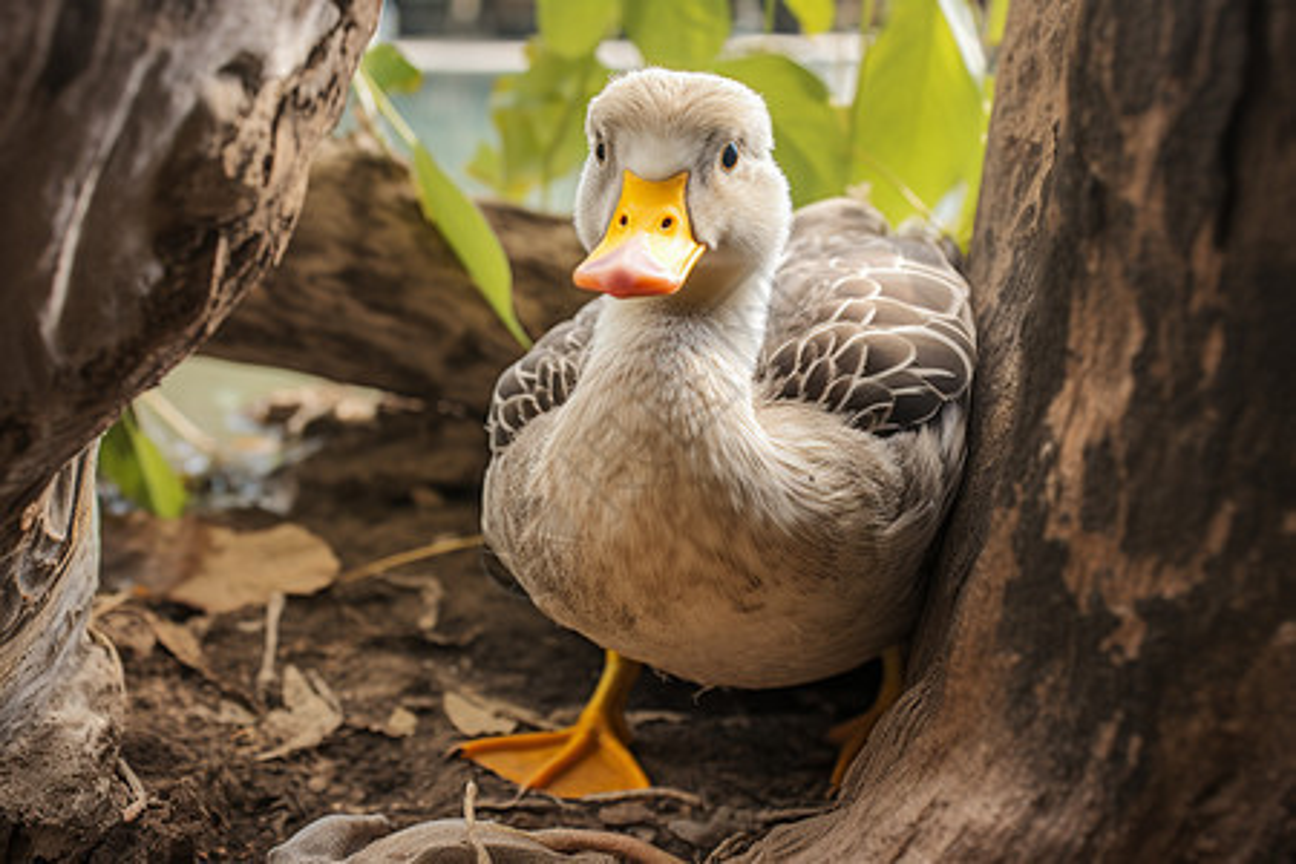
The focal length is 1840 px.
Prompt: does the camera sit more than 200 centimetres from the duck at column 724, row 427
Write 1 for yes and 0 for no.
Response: 0

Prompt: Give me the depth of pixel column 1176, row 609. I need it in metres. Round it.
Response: Depth: 0.72 metres.

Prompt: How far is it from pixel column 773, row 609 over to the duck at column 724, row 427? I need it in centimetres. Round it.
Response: They're about 10 centimetres apart.

